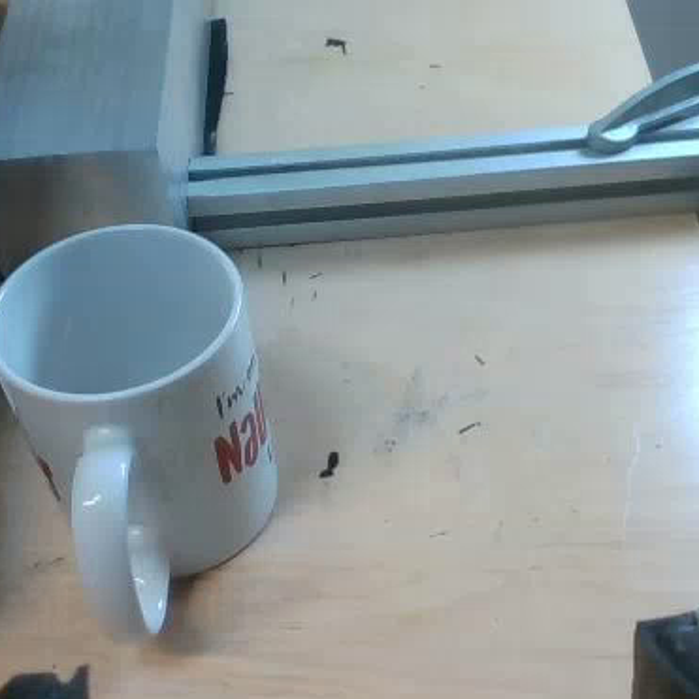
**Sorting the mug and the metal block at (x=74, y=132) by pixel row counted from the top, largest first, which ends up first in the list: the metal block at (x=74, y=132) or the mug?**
the mug

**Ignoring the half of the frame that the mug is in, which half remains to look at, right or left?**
right

